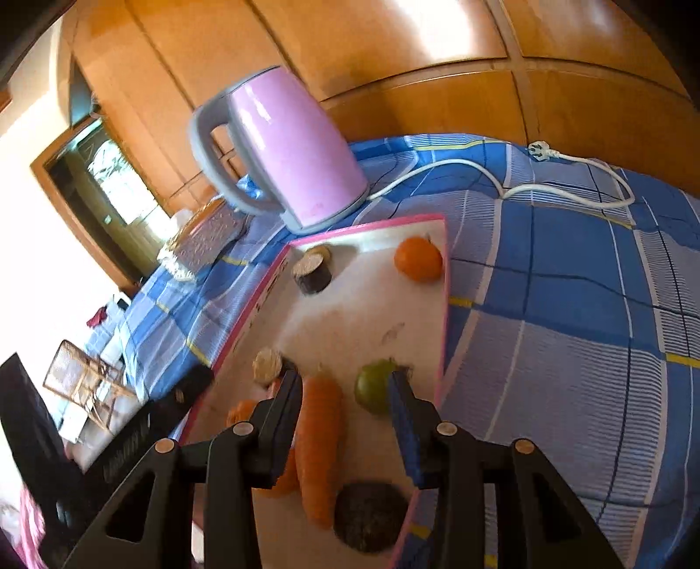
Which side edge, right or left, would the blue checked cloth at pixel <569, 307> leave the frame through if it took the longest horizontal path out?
left
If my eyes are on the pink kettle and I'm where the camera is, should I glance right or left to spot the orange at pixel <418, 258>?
right
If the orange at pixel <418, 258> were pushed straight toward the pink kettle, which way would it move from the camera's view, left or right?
left
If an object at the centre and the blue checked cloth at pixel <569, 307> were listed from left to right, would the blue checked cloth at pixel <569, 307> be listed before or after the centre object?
after
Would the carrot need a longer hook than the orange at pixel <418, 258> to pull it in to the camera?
no
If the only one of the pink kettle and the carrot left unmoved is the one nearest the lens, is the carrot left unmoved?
yes
